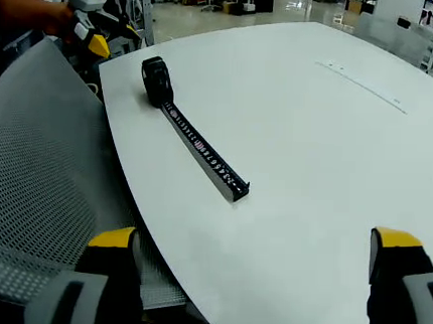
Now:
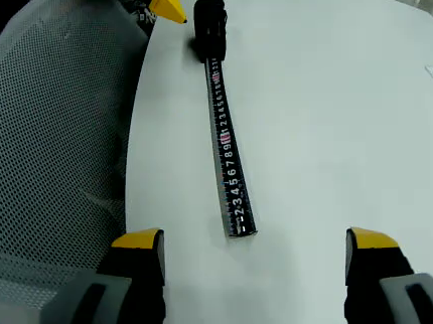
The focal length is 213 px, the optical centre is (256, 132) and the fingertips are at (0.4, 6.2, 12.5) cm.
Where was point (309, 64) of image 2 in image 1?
[235, 90]
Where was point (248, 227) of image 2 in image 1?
[242, 187]
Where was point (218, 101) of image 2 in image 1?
[182, 126]
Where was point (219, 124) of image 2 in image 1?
[190, 139]
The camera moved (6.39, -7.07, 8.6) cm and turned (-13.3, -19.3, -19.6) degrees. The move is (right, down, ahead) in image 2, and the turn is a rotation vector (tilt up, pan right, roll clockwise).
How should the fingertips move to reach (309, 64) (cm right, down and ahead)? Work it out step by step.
Same point in image 1: (235, 90)
Lens distortion: too large to triangulate
Depth: about 31.9 cm
Right of the camera: about 8.5 cm
Down from the camera: about -10.8 cm
From the fingertips = (right, down, depth) - fingertips = (8.5, -10.8, 31.9) - (0.4, 6.2, 12.5) = (8.1, -17.0, 19.4) cm
Between the fingers? no
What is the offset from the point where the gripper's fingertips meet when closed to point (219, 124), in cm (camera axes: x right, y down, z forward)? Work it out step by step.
Same point in image 1: (190, 139)
Lens distortion: small
Corrected for the turn = (190, 139) rotated by (13.3, 19.3, 19.6) degrees = (272, 80)
Parallax in x = 272 - 219 = 53 px
Pixels from centre = 272 - 256 = 16 px
Depth = (focal length * move right - pixels from centre * move ahead) / parallax = (213 * 6.39 - 16 * 8.6) / 53 = (1361.07 - 137.6) / 53 = 1223.47 / 53 = 23.1 cm
Right of the camera = (x - centre x) * depth / focal length = (219 - 256) * 23.1 / 213 = -4.0 cm
Down from the camera = (y - centre y) * depth / focal length = (124 - 132) * 23.1 / 213 = -0.9 cm
From the fingertips = (right, down, depth) - fingertips = (-4.0, -0.9, 23.1) - (0.4, 6.2, 12.5) = (-4.4, -7.1, 10.6) cm
Between the fingers? no
